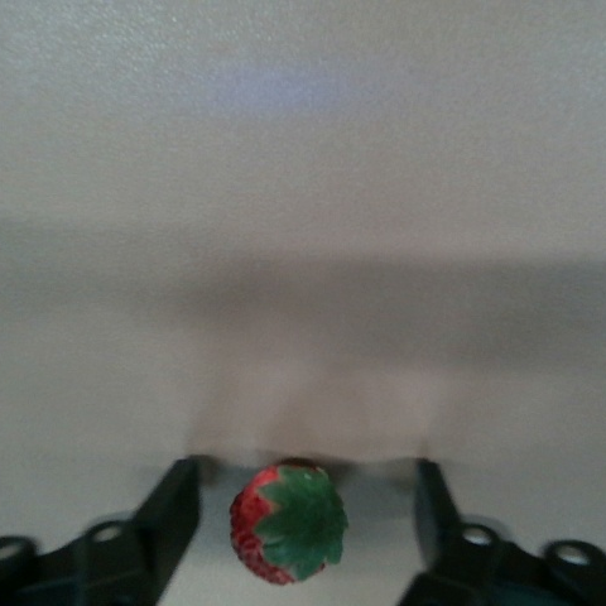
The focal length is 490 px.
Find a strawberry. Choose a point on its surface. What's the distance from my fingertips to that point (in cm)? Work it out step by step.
Where the fingertips would meet: pixel (310, 482), depth ≈ 16.4 cm
Strawberry: pixel (291, 520), depth ≈ 13.1 cm
Ahead = object depth - fingertip depth = 13.1 - 16.4 = -3.3 cm
Right of the fingertips ≈ -0.3 cm
Down from the fingertips ≈ -0.2 cm
Straight-line distance = sqrt(ahead^2 + right^2 + down^2) = sqrt((-3.3)^2 + (-0.3)^2 + (-0.2)^2) = 3.3 cm
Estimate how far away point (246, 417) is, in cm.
14.1
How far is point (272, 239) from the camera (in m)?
0.127
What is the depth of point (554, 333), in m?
0.133
